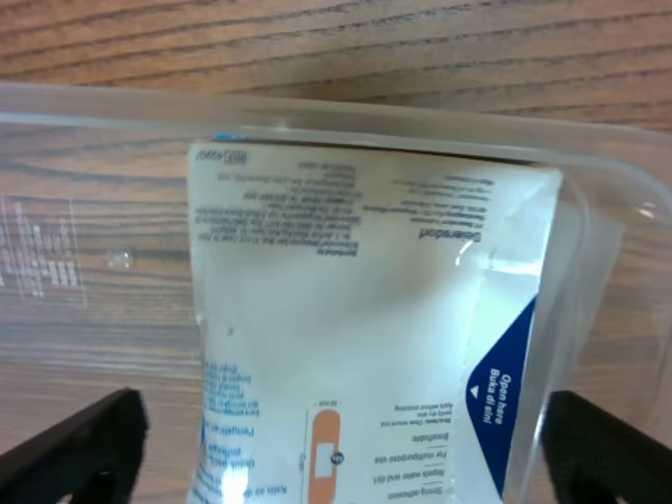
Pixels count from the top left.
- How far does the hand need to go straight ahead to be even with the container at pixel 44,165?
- Still 10.5 centimeters.
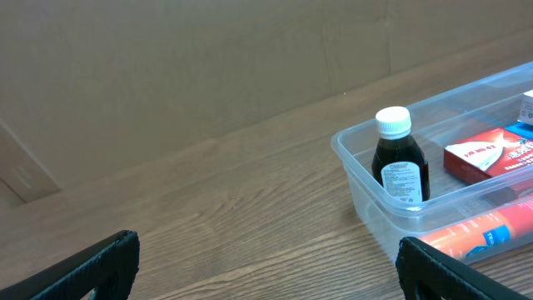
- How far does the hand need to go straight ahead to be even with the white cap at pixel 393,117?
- Still 16.8 centimeters.
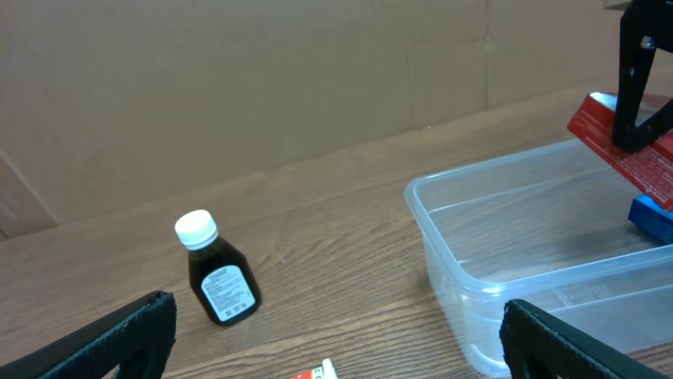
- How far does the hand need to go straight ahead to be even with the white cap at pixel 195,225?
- Still 16.4 centimeters.
